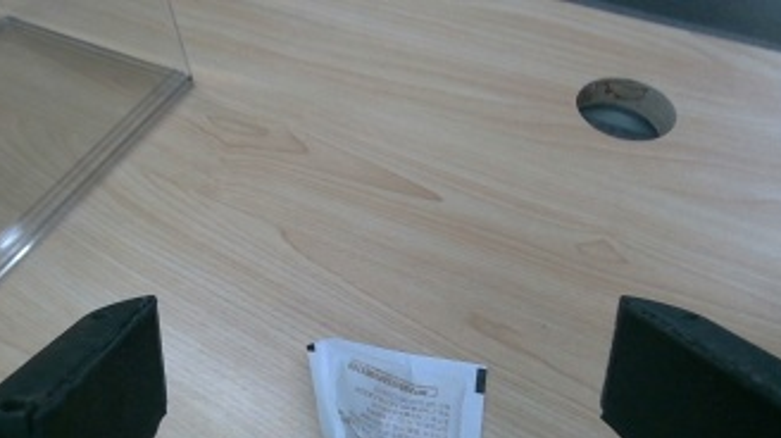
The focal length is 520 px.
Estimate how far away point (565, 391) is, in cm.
19.1
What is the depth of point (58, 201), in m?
0.25
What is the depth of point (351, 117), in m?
0.27
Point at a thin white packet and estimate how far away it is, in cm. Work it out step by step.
Position in the image: (398, 398)
Endpoints: (317, 404), (478, 434)
Size in pixels = √((478 - 317)² + (434 - 404)²) = 164 px
Physical size ≈ 5.9 cm
Depth = focal length · physical size / size in pixels = 520 · 5.9 / 164 = 18.7 cm
